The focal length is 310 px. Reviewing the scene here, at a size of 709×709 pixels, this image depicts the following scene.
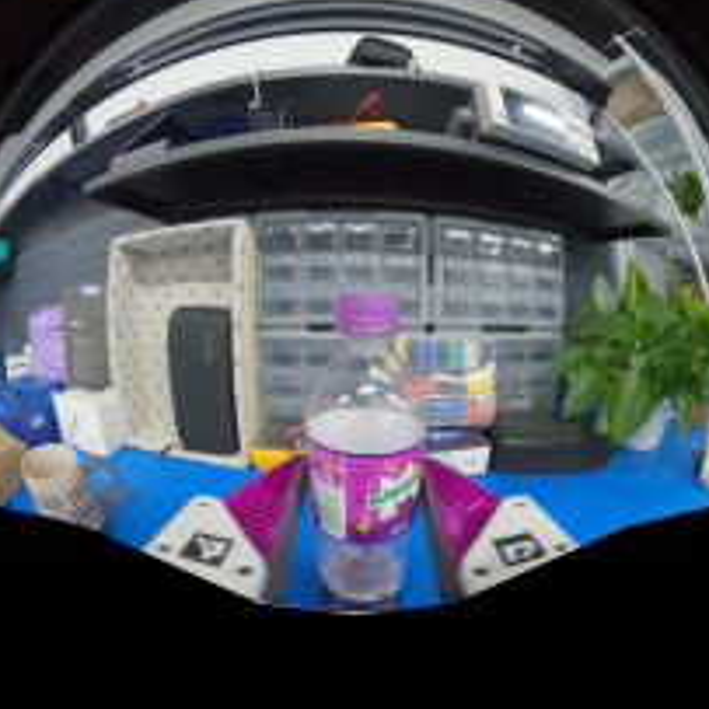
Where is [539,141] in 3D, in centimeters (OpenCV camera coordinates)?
(24.5, -27.6, 26.8)

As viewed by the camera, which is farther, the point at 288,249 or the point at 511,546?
the point at 288,249

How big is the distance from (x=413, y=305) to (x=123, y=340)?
0.48 metres

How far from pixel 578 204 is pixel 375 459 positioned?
573 mm

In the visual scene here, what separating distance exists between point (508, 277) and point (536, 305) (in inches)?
3.00

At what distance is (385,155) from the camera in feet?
1.10

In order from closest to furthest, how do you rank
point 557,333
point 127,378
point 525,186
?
1. point 525,186
2. point 127,378
3. point 557,333

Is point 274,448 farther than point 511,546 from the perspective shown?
Yes

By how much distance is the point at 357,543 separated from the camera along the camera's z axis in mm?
132

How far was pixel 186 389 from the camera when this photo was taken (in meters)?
0.39

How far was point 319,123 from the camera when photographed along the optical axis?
1.808 ft

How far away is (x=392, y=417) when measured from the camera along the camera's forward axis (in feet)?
0.39

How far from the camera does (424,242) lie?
1.466 feet

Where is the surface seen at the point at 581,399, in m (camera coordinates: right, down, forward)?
(0.300, 0.065, 0.319)

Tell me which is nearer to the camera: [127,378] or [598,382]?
[598,382]

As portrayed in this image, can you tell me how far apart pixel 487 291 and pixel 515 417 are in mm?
208

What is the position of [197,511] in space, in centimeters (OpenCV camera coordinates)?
(-5.7, 5.8, 9.0)

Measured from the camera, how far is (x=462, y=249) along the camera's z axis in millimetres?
449

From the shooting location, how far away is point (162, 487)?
0.32 metres

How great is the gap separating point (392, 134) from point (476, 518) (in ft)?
1.25

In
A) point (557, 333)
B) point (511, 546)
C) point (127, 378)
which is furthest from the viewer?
point (557, 333)

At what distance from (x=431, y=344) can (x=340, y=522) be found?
0.34 metres

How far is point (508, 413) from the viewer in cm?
42.8
